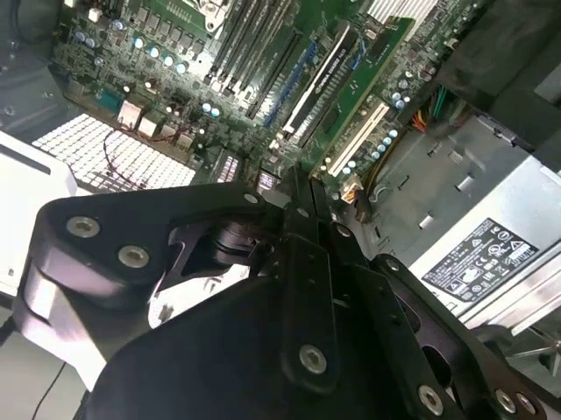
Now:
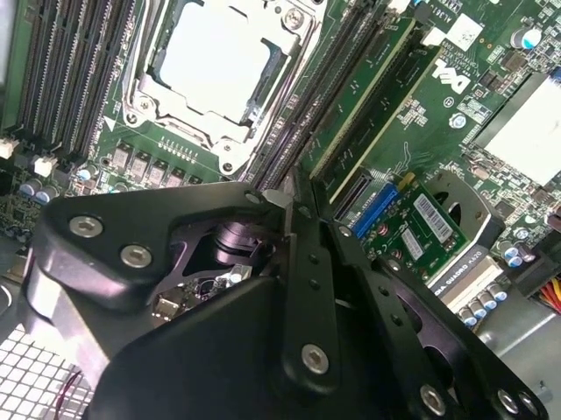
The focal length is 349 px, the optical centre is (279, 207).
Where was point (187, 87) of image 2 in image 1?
out of view
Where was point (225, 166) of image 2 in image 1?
[209, 25]
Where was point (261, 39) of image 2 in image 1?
out of view
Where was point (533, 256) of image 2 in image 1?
[408, 98]
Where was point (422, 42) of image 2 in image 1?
out of view
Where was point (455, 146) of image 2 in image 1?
[354, 15]
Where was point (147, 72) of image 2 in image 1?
out of view
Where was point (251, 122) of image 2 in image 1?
out of view
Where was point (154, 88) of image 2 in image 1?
out of view
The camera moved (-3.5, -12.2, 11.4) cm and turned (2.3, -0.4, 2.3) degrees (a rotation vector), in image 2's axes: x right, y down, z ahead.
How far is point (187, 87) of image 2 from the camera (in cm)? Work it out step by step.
Same point in image 1: out of view, so can't triangulate
Depth ~ 16.8 cm
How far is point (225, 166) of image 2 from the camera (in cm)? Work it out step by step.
Same point in image 1: (209, 25)
Lens distortion: small
With the camera's turn undone = (209, 25) rotated by (-2.3, 0.4, -2.3) degrees = (206, 46)
Shift in y = 46 - 166 = -120 px
Pixels from centre = 46 - 207 = -161 px
Depth = (focal length * move down - pixels from centre * move ahead) / shift = (349 * (-12.2) - (-161) * 11.4) / (-120) = (-4257.8 - (-1835.4)) / (-120) = -2422.4 / (-120) = 20.2 cm
